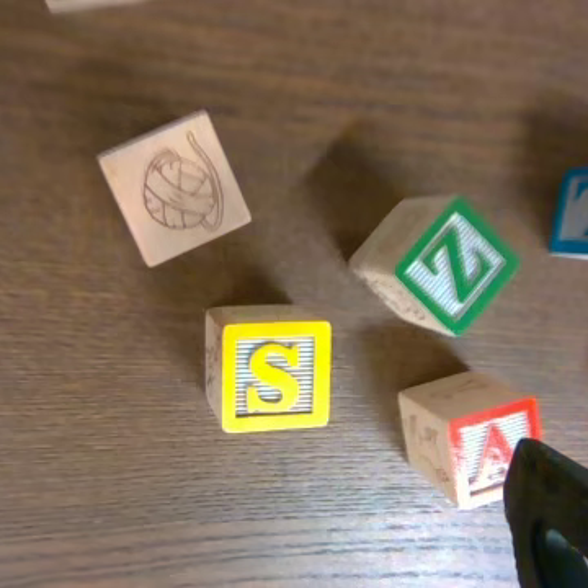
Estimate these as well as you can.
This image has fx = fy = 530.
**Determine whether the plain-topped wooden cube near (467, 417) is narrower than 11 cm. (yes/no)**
Yes

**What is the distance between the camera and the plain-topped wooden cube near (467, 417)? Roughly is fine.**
It's roughly 16 cm from the lens.

